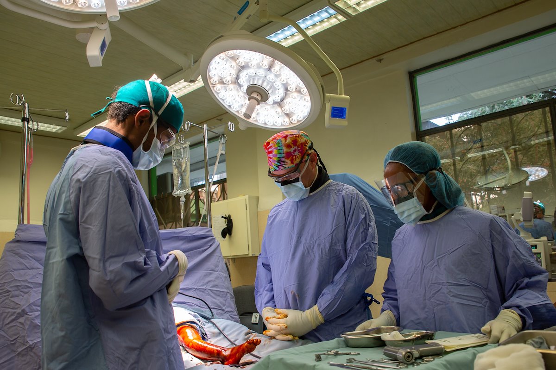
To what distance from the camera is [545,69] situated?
400 cm

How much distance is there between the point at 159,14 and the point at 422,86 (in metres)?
2.87

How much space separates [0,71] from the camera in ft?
15.5

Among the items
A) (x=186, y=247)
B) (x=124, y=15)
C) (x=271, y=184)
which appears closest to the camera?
(x=186, y=247)

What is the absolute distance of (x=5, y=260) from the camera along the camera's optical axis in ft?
6.75

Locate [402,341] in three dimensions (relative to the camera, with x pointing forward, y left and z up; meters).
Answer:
(1.07, -0.31, -0.39)

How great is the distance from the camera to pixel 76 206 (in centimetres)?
129

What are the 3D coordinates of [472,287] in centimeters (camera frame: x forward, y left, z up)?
(150, -68, -36)

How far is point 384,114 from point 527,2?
5.34ft

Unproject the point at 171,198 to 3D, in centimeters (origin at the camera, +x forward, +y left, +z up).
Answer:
(702, 174, -23)

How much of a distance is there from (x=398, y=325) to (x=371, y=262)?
0.27 m

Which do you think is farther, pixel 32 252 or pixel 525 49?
pixel 525 49

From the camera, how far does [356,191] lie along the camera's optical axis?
2.05 metres

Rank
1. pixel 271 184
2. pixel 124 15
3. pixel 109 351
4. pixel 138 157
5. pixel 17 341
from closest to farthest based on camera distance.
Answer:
pixel 109 351 < pixel 138 157 < pixel 17 341 < pixel 124 15 < pixel 271 184

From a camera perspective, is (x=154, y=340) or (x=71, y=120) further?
(x=71, y=120)

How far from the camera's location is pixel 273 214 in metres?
2.26

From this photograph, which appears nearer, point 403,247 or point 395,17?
point 403,247

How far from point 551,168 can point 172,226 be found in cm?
529

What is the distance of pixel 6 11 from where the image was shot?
366cm

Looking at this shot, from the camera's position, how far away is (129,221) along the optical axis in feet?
4.19

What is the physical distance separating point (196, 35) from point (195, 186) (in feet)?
9.84

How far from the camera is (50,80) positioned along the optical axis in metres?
5.00

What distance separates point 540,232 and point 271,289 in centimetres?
279
